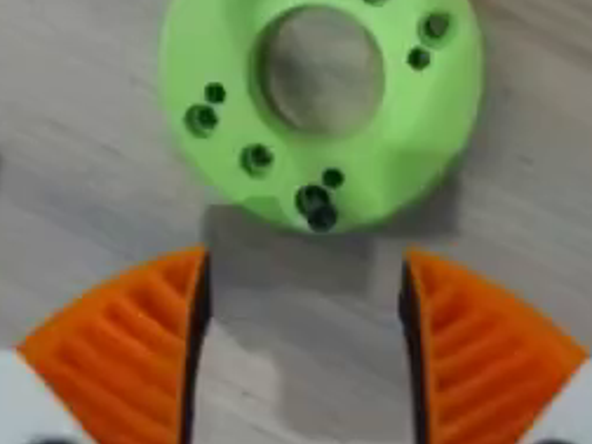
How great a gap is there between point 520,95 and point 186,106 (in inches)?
3.77

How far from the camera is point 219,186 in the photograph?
249 millimetres

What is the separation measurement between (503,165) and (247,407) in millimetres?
117

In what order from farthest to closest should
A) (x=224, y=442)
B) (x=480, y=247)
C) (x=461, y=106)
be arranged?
1. (x=224, y=442)
2. (x=480, y=247)
3. (x=461, y=106)

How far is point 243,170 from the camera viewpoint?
24.7cm

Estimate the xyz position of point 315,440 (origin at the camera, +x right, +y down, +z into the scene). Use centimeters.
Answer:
(0.7, 7.4, 29.0)

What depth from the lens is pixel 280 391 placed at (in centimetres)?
28.7

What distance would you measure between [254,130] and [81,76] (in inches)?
2.51

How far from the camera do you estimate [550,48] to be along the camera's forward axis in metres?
0.24

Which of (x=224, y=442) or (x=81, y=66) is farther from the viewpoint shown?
(x=224, y=442)

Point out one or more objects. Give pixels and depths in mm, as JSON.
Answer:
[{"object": "disc", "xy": [318, 64], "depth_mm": 252}]

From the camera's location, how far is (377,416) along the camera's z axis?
28.4 cm

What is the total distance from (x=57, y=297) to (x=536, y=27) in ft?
0.58

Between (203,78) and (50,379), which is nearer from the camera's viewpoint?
(50,379)

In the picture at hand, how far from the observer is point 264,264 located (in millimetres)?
275

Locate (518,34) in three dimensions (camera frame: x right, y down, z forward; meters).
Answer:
(0.063, -0.053, 0.244)

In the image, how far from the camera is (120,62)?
0.866 feet

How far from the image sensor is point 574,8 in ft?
0.79
